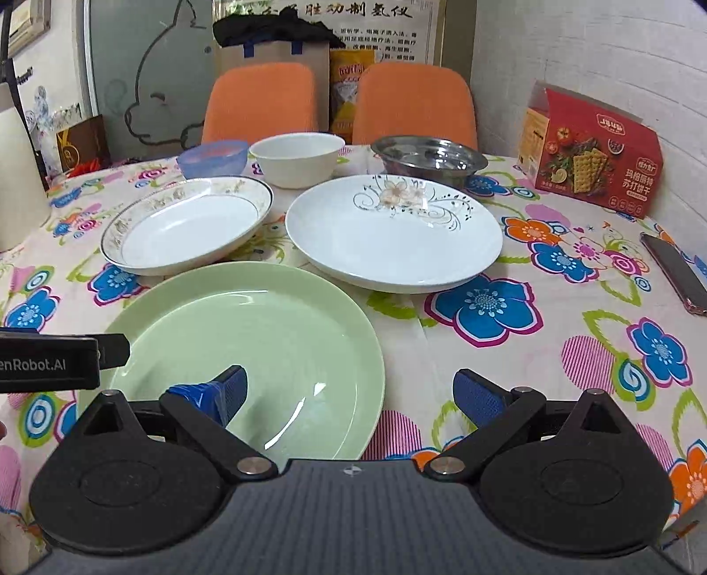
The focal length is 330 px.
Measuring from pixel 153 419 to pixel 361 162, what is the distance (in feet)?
1.444

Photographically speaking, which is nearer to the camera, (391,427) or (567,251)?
(391,427)

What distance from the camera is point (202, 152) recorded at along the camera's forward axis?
400mm

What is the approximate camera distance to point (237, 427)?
0.503ft

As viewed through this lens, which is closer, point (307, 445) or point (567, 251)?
point (307, 445)

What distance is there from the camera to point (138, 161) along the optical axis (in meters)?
1.272

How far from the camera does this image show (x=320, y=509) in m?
0.044

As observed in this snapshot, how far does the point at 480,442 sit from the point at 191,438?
65 mm

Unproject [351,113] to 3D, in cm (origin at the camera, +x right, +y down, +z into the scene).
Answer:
(-0.7, -67.1, 113.7)

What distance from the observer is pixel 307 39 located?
3.015 feet

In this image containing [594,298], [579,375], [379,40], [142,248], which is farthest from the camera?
[379,40]

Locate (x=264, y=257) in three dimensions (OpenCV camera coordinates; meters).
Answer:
(-0.074, -0.027, 0.269)

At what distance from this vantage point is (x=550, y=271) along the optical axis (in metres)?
0.263

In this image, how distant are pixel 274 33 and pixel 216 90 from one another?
13.70 inches

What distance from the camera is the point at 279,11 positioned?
946mm

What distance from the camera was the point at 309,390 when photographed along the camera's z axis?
0.174 m

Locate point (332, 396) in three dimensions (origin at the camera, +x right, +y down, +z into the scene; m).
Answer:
(-0.012, 0.058, 0.171)

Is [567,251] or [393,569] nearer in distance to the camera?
[393,569]

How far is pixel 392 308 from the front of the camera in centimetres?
22.5

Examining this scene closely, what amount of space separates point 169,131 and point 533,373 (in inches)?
67.87

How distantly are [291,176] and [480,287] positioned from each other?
23.3 cm

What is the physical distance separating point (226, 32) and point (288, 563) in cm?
138.1

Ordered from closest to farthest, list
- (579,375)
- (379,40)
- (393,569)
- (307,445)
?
(393,569) < (307,445) < (579,375) < (379,40)
